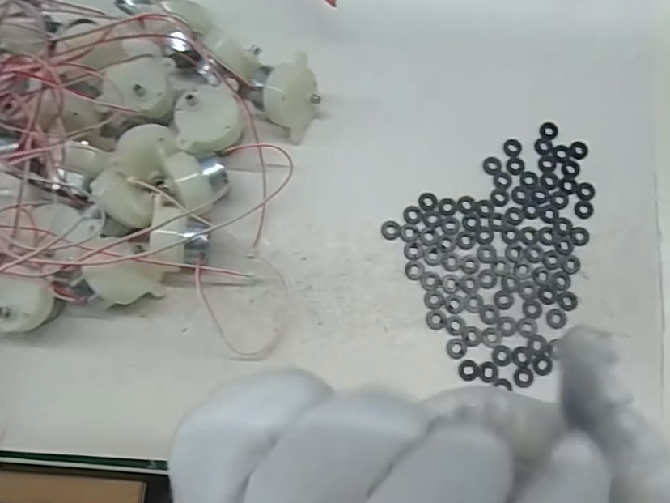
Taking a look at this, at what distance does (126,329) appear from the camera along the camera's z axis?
0.264 m

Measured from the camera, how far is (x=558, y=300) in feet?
0.811

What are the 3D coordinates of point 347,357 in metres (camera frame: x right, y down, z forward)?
(0.007, 0.054, 0.249)

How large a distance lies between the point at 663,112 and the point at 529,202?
0.325ft

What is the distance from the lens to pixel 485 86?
28.1cm

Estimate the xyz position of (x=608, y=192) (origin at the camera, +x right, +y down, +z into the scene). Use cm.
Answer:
(15.3, -3.3, 25.8)

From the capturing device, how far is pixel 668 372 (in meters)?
0.234

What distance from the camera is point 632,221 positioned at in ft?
0.833

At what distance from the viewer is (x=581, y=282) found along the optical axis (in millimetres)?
249

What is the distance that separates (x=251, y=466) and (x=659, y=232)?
0.819ft

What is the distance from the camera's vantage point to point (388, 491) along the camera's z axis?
0.103 m

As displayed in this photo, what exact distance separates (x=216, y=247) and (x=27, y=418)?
12.3cm

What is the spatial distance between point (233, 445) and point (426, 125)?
0.216 metres

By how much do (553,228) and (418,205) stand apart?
0.075 m

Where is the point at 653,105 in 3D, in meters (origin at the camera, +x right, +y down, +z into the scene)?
(0.186, -0.085, 0.268)

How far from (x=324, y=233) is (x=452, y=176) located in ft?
0.259

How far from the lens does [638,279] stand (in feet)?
0.808

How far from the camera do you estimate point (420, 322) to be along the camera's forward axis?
0.826 ft

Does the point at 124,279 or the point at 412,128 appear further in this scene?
the point at 412,128

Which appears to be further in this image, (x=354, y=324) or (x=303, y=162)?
(x=303, y=162)

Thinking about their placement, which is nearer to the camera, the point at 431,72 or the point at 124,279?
the point at 124,279
